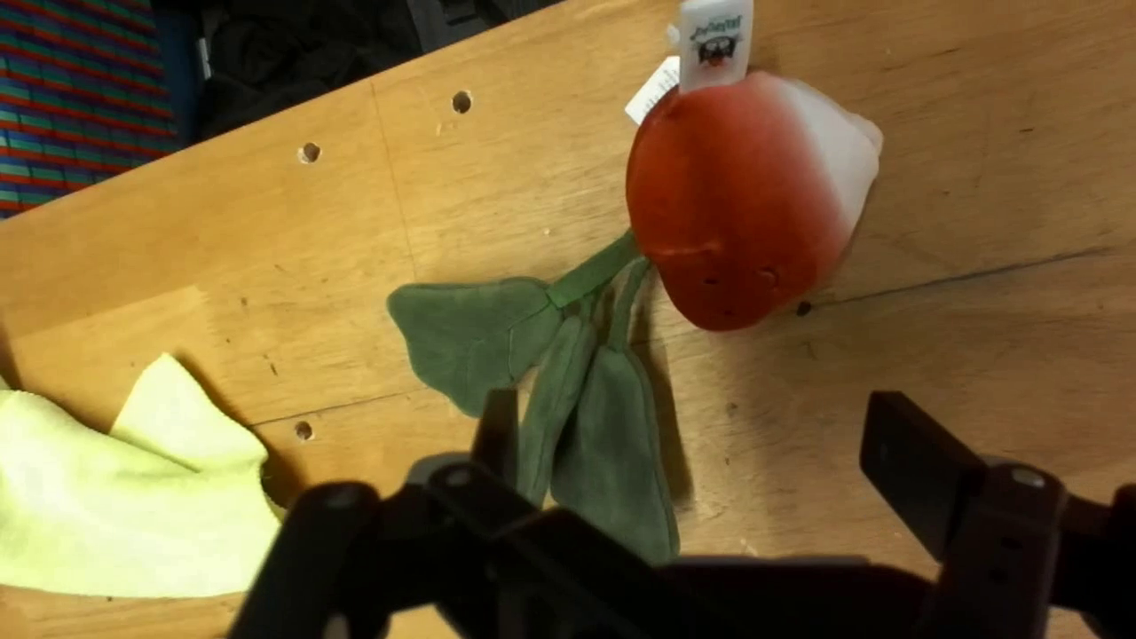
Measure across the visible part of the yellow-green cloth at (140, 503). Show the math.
Real size ≈ 11.3 cm
Endpoints: (140, 374), (140, 597)
Apparent size = 597 - 374 = 223 px
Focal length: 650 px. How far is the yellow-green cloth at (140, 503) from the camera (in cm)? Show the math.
Distance from the camera = focal length · real size / apparent size = 650 · 11.3 / 223 = 32.9 cm
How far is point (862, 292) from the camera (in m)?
0.240
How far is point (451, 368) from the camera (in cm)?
27.0
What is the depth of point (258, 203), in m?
0.317
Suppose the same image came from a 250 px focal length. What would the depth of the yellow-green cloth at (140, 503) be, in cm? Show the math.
Distance from the camera = focal length · real size / apparent size = 250 · 11.3 / 223 = 12.7 cm
